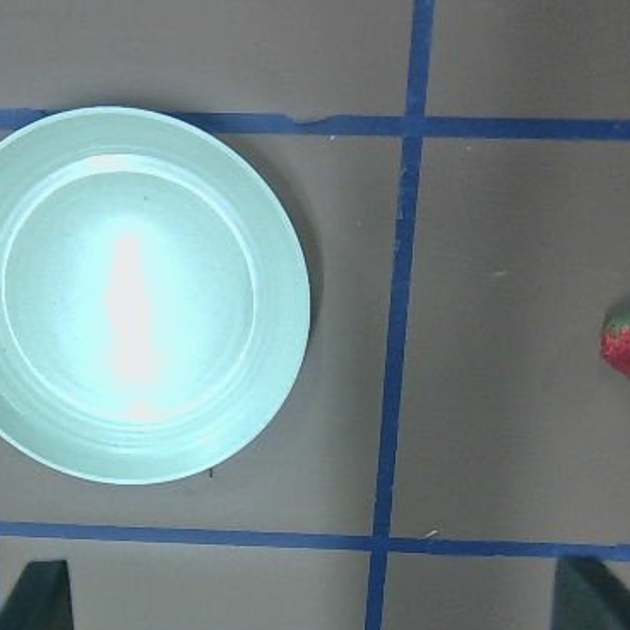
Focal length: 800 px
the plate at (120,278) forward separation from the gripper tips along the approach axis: 28.0 cm
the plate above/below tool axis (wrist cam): up 3.6 cm
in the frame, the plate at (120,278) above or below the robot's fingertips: above
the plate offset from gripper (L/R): left 8.9 cm
